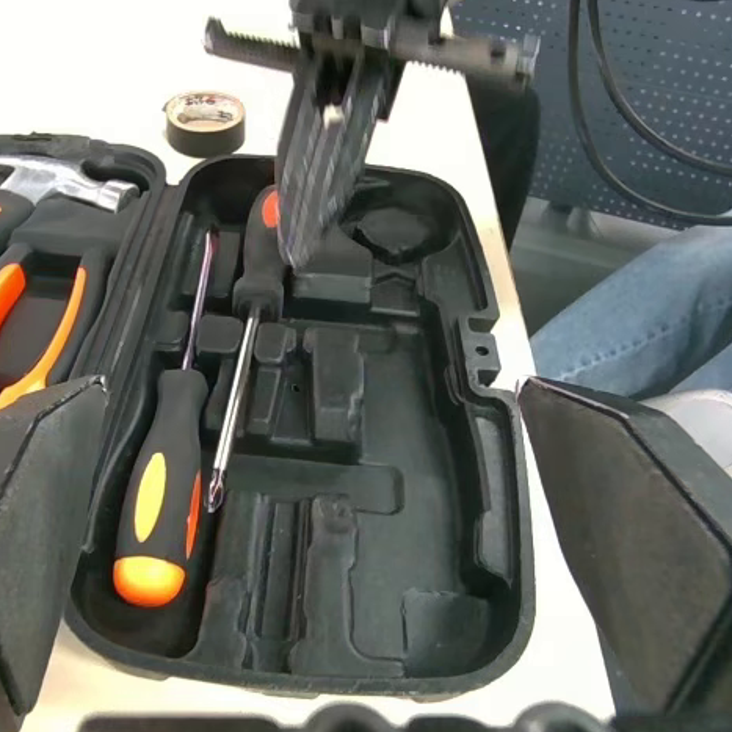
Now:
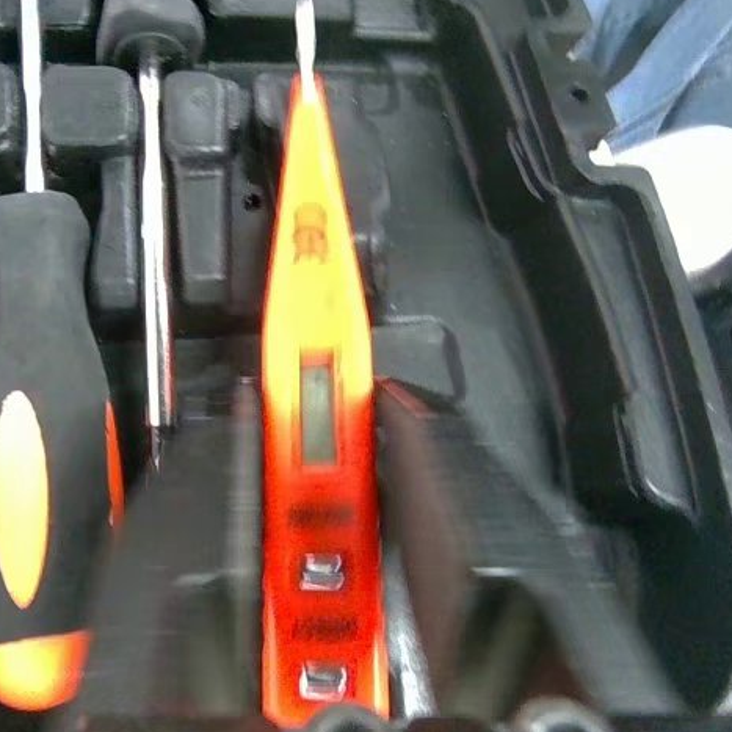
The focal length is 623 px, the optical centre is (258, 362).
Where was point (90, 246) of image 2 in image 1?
[206, 398]
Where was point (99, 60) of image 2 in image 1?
[232, 313]
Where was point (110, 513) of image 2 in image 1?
[189, 516]
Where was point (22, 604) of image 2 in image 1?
[141, 540]
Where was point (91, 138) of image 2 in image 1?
[218, 349]
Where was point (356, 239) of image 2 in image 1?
[341, 410]
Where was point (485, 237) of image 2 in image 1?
[432, 425]
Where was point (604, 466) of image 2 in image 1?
[469, 552]
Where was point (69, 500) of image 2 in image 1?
[171, 503]
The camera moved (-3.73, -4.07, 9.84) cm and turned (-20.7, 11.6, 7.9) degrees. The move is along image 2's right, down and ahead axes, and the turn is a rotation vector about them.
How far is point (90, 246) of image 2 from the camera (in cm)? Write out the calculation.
In image 1: (206, 398)
Lens distortion: small
Without the rotation = (206, 398) rotated by (20.7, -11.6, -7.9) degrees = (58, 181)
Disparity in y = 181 - 246 = -65 px
Pixels from centre = 181 - 362 = -181 px
Depth = (focal length * move down - pixels from centre * move ahead) / disparity = (623 * (-4.07) - (-181) * 9.84) / (-65) = (-2535.61 - (-1781.04)) / (-65) = -754.57 / (-65) = 11.6 cm
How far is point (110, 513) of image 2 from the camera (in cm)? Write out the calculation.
In image 1: (189, 516)
Lens distortion: small
Without the rotation = (189, 516) rotated by (20.7, -11.6, -7.9) degrees = (66, 306)
Disparity in y = 306 - 513 = -207 px
Pixels from centre = 306 - 362 = -56 px
Depth = (focal length * move down - pixels from centre * move ahead) / disparity = (623 * (-4.07) - (-56) * 9.84) / (-207) = (-2535.61 - (-551.04)) / (-207) = -1984.57 / (-207) = 9.6 cm
